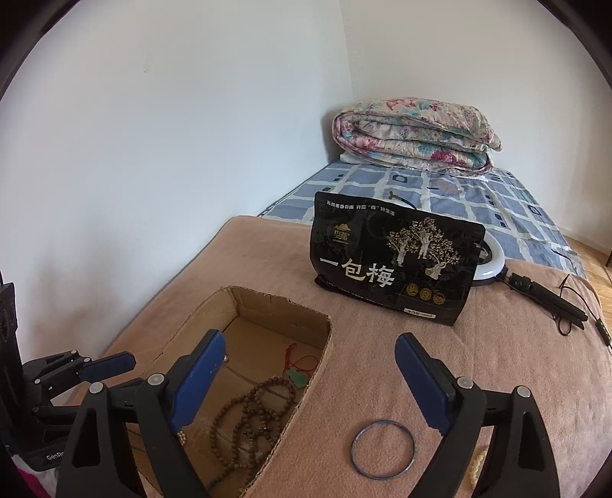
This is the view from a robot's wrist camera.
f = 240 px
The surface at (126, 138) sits 276 mm from the camera.
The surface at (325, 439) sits 199 mm from the camera.
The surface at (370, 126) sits 838 mm from the camera.
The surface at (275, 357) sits 283 mm from the camera.
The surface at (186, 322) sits 266 mm from the camera.
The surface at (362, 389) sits 242 mm from the camera.
